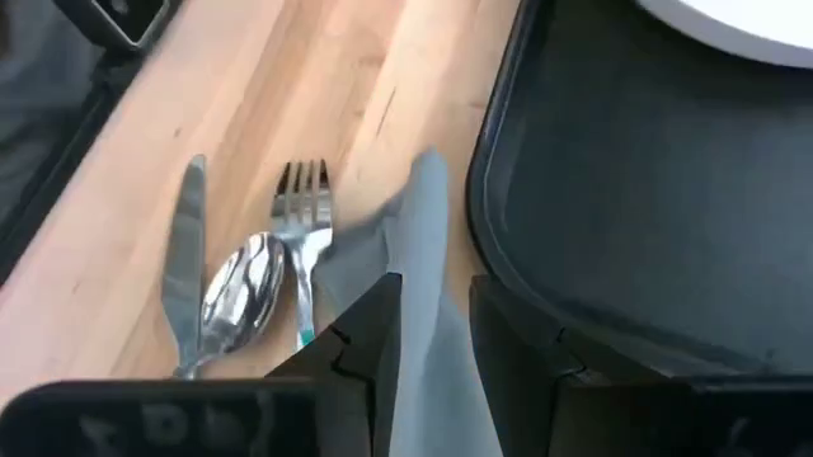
Right now, the grey napkin at [396, 243] is 9.0 cm from the gripper tips.
With respect to the fingers, the spoon is located on the left.
Compared with the fingertips, the fork sits off to the side by 6.3 cm to the left.
The photo places the fork at a depth of 20.7 cm.
Along the tool axis, the spoon sits beyond the tool tip by 7.1 cm.
